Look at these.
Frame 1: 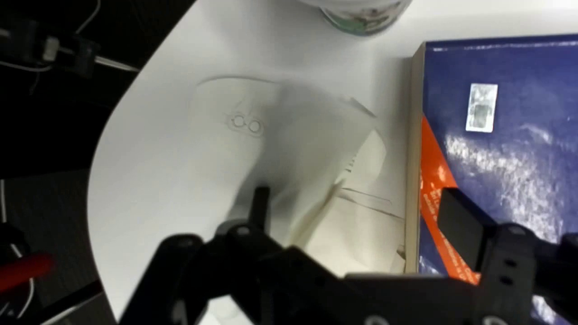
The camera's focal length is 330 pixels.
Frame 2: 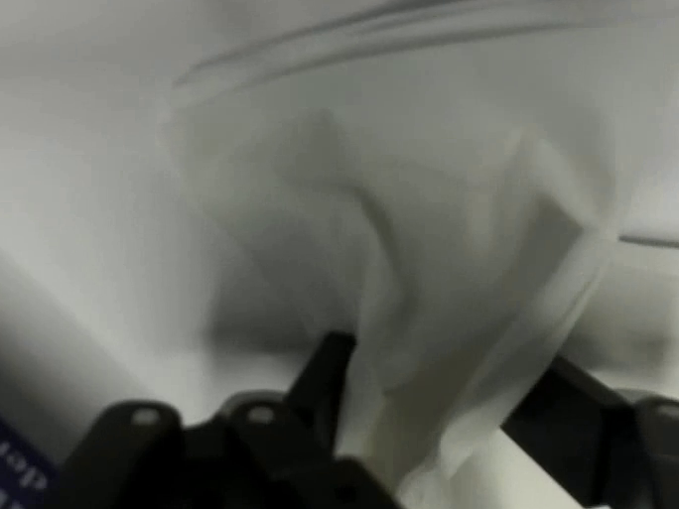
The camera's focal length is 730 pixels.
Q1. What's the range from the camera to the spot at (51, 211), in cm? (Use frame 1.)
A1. 122.8 centimetres

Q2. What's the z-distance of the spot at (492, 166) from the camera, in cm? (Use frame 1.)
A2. 18.9 centimetres

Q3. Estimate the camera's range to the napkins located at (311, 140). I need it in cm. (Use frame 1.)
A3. 24.5 centimetres

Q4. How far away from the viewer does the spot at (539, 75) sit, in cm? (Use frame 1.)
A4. 17.7 centimetres

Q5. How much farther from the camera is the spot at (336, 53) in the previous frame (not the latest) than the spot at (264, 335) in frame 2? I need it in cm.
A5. 7.7 centimetres

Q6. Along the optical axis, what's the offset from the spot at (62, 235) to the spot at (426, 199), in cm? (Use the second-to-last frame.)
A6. -102.7 centimetres

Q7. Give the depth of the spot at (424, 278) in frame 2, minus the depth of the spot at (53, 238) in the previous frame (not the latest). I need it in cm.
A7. -107.9 centimetres

